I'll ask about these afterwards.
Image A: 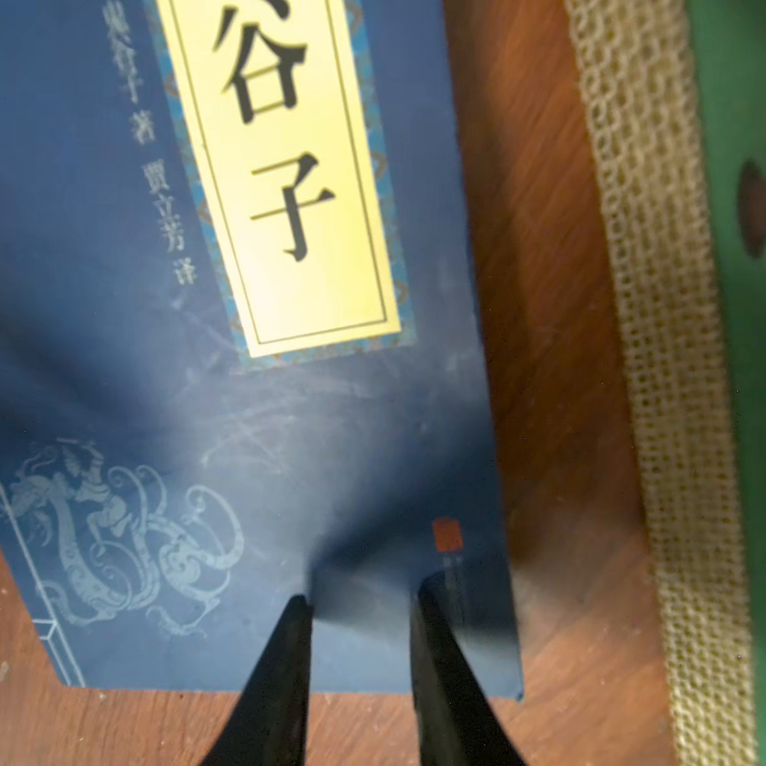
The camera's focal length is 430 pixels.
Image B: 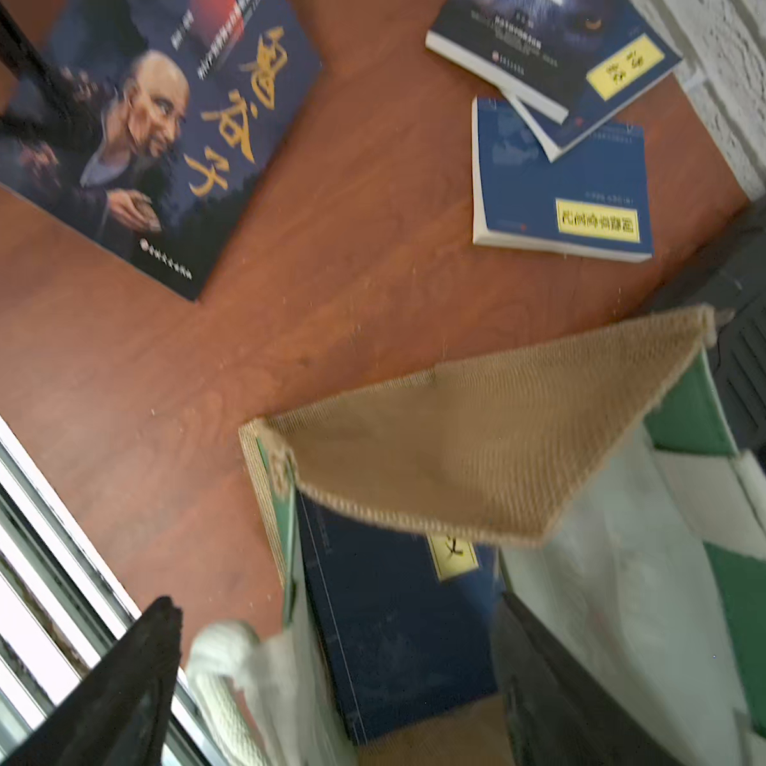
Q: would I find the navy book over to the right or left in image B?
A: right
